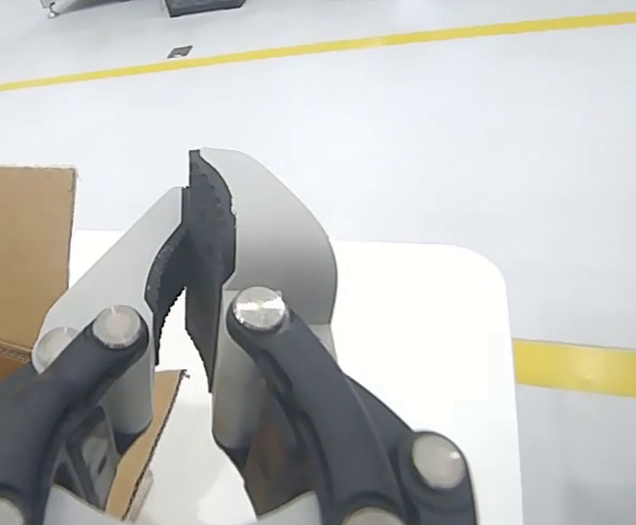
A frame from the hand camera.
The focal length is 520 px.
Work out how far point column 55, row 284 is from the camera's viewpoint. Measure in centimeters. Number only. 29
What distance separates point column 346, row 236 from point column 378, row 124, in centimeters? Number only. 53
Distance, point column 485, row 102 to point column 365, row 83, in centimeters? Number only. 44
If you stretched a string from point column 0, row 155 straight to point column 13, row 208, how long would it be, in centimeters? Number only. 215
